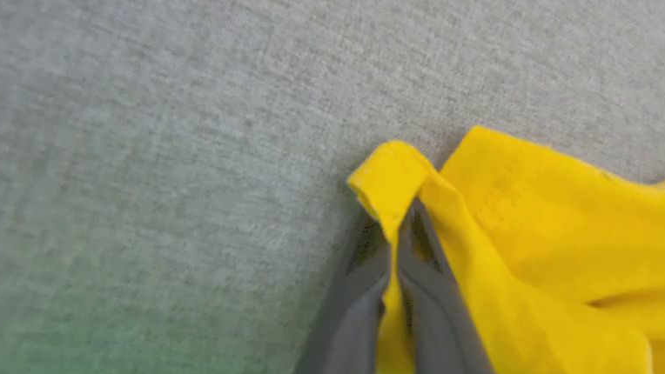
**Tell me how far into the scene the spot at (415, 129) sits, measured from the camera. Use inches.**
~3.8 in

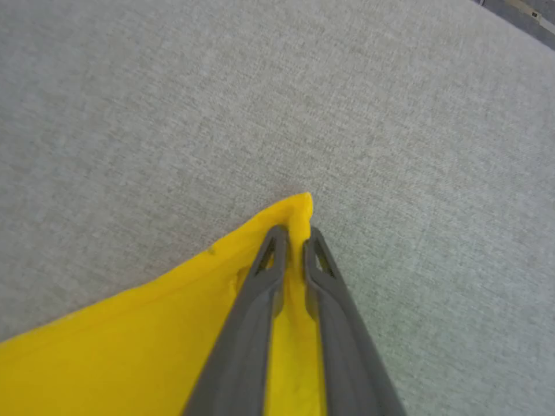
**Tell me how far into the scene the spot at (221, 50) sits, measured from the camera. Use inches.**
~4.7 in

